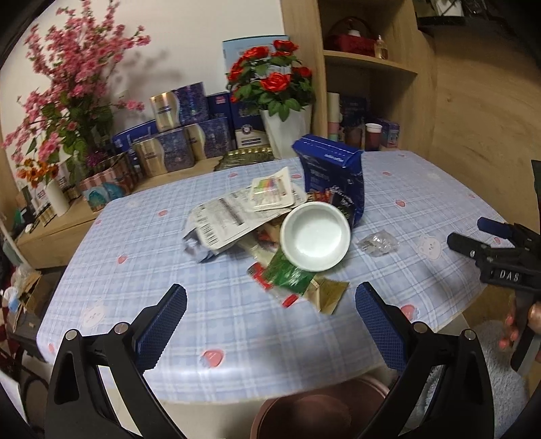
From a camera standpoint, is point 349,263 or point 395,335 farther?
point 349,263

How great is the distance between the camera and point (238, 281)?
29.5cm

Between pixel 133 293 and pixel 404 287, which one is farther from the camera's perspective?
pixel 133 293

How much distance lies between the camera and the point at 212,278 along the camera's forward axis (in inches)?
11.88

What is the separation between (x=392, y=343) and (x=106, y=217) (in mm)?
707

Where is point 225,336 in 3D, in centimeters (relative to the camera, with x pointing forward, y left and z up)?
(22.7, 5.5, -13.8)

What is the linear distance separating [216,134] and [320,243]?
682mm

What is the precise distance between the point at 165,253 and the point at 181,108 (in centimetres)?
60.1

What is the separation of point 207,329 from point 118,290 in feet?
0.65

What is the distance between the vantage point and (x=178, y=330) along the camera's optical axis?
234 mm

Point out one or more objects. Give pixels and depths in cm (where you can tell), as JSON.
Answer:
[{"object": "upright blue carton", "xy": [333, 176], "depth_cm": 31.5}, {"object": "green wrapper", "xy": [287, 274], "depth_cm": 25.4}, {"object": "tipped paper cup", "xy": [314, 236], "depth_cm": 27.6}, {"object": "brown bin", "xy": [321, 409]}, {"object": "worktop", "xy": [142, 243], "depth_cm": 38.5}, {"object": "low wooden sideboard", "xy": [51, 230]}]

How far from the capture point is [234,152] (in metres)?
0.82

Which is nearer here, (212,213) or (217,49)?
(212,213)

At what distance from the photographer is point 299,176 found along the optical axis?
54.1 centimetres

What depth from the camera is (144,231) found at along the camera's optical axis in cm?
41.6

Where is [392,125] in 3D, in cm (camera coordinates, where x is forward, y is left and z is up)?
(70.3, -52.6, 42.4)

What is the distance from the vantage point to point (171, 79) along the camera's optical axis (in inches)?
27.54

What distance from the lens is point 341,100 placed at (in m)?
0.75
